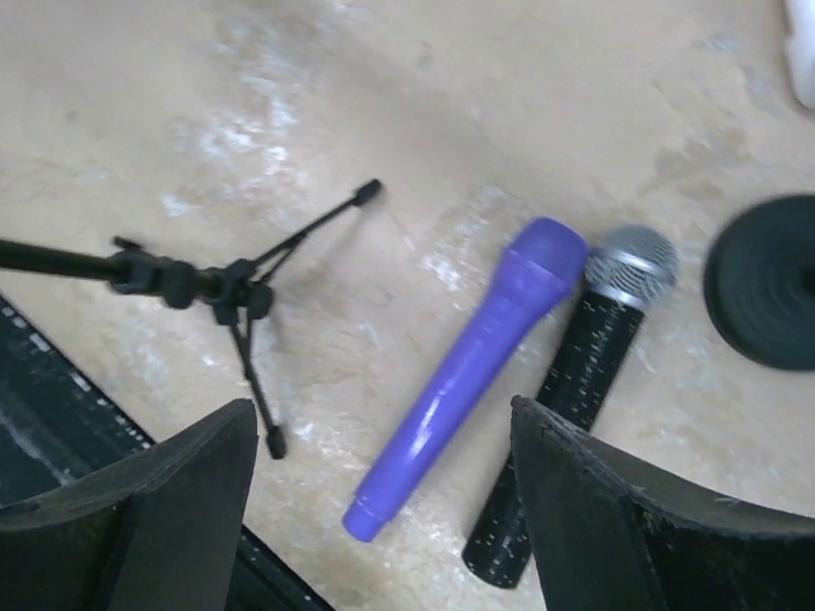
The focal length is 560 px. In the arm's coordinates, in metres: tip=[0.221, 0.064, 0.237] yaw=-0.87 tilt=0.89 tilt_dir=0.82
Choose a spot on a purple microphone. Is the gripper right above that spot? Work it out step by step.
Purple microphone: at (543, 261)
Where the gripper would land: (433, 377)
Gap right in the image: about 0.066 m
Gap up in the image: about 0.069 m
Image right, in the arm's axes = (cos(yaw), sin(yaw)) = (cos(-0.87), sin(-0.87)) = (0.645, -0.764)
Image up, in the arm's axes = (-sin(yaw), cos(yaw)) = (0.764, 0.645)
Move = gap right * image right + gap up * image up = 0.066 * (0.645, -0.764) + 0.069 * (0.764, 0.645) = (0.095, -0.006) m
Goal = tip + move = (0.221, 0.064) + (0.095, -0.006) = (0.316, 0.058) m
Distance to move = sqrt(0.095^2 + (-0.006)^2) = 0.095 m
Lined up (within 0.02 m)? 0.095 >= 0.02, so no
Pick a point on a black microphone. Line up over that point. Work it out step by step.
Black microphone: at (632, 264)
Where the gripper would land: (433, 377)
Gap right in the image: about 0.114 m
Gap up in the image: about 0.066 m
Image right, in the arm's axes = (cos(yaw), sin(yaw)) = (cos(-0.87), sin(-0.87)) = (0.645, -0.764)
Image up, in the arm's axes = (-sin(yaw), cos(yaw)) = (0.764, 0.645)
Move = gap right * image right + gap up * image up = 0.114 * (0.645, -0.764) + 0.066 * (0.764, 0.645) = (0.124, -0.045) m
Goal = tip + move = (0.221, 0.064) + (0.124, -0.045) = (0.345, 0.019) m
Distance to move = sqrt(0.124^2 + (-0.045)^2) = 0.132 m
Lined up to begin with (within 0.02 m)? 0.132 >= 0.02, so no
